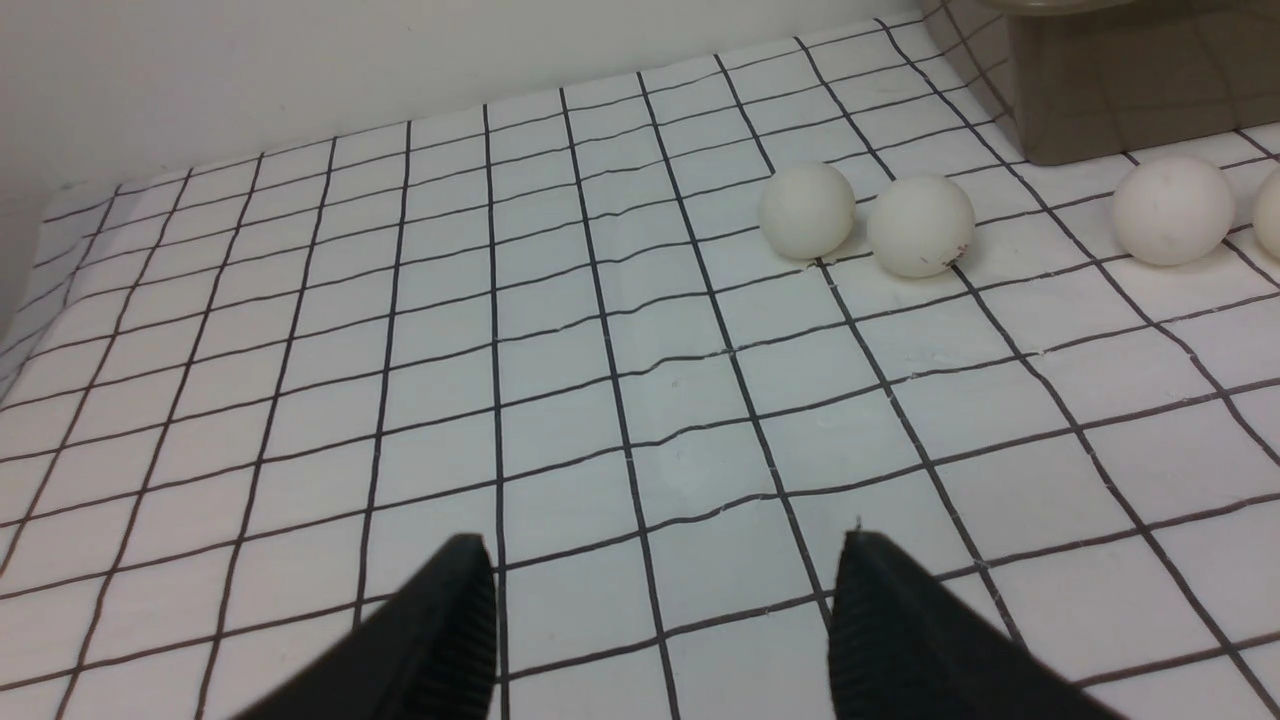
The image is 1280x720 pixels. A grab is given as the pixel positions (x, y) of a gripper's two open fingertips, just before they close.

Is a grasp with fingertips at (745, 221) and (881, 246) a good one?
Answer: No

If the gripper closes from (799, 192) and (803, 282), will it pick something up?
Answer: Yes

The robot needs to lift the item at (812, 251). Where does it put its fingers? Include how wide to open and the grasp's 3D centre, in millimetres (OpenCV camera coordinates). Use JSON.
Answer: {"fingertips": [[766, 265], [861, 207]], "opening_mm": 55, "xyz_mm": [73, -59, 388]}

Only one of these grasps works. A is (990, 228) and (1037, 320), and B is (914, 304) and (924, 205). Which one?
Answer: B

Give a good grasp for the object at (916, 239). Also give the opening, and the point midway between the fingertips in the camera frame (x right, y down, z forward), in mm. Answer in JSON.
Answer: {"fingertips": [[841, 287], [1023, 235]], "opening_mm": 76, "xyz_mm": [115, -44, 360]}

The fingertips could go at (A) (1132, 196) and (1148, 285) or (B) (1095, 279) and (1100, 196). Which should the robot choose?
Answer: A

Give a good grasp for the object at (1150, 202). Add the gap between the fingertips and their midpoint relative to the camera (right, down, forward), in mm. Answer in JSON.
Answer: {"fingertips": [[1129, 270], [1236, 223]], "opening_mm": 49, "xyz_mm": [202, -47, 339]}

